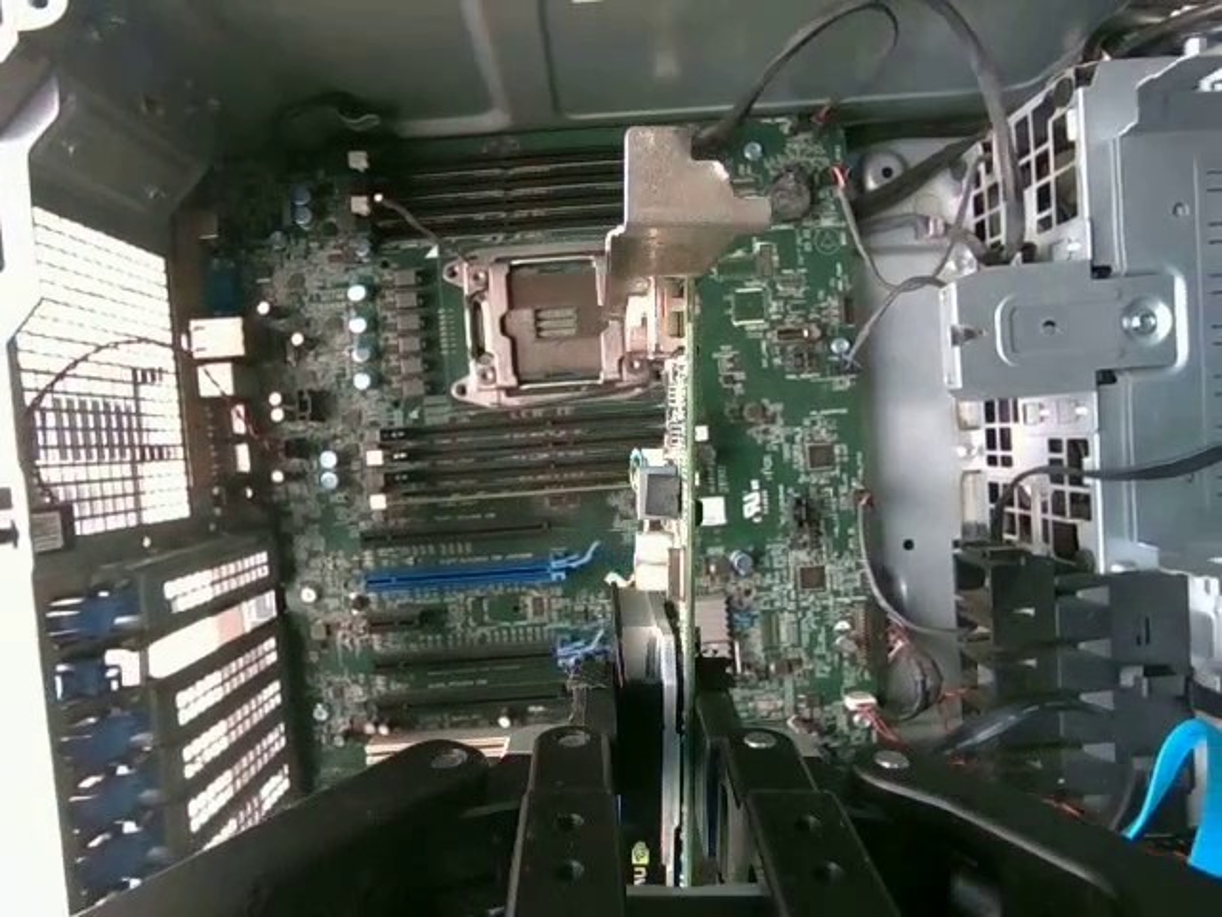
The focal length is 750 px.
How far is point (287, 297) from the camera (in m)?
0.36
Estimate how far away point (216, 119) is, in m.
0.31
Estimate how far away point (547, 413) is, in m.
0.36
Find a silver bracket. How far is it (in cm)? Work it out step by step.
Position in the image: (1028, 329)
Endpoints: (944, 334), (1175, 323)
Apparent size = √((1175 - 944)² + (334 - 323)²) = 231 px
Actual size ≈ 8.9 cm
Depth = focal length · actual size / apparent size = 750 · 8.9 / 231 = 28.9 cm
